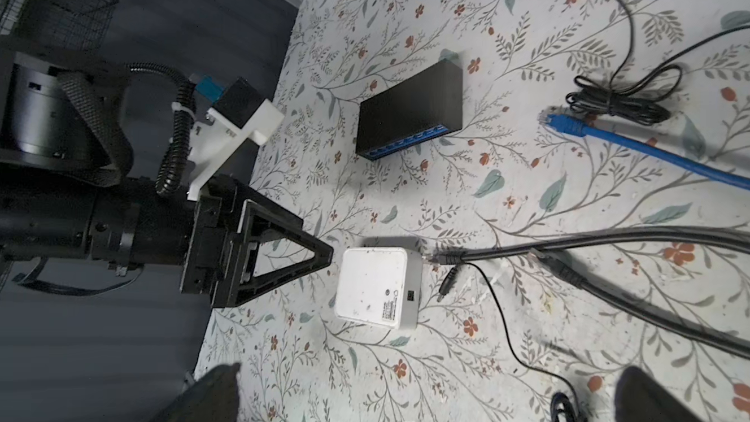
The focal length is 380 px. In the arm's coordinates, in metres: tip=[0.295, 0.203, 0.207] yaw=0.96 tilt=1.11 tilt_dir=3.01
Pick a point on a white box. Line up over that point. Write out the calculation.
White box: at (380, 272)
Where the gripper would land: (646, 372)
Gap right in the image ≈ -0.215 m
Gap up in the image ≈ 0.082 m
Image right, in the arm's axes = (cos(yaw), sin(yaw)) = (cos(0.96), sin(0.96)) = (0.574, 0.819)
Image up, in the arm's axes = (-sin(yaw), cos(yaw)) = (-0.819, 0.574)
Move = gap right * image right + gap up * image up = -0.215 * (0.574, 0.819) + 0.082 * (-0.819, 0.574) = (-0.191, -0.129) m
New position = tip + move = (0.295, 0.203) + (-0.191, -0.129) = (0.104, 0.074) m
Distance to move = sqrt((-0.191)^2 + (-0.129)^2) = 0.230 m
Lined up before the move (within 0.02 m)? 0.230 >= 0.02, so no
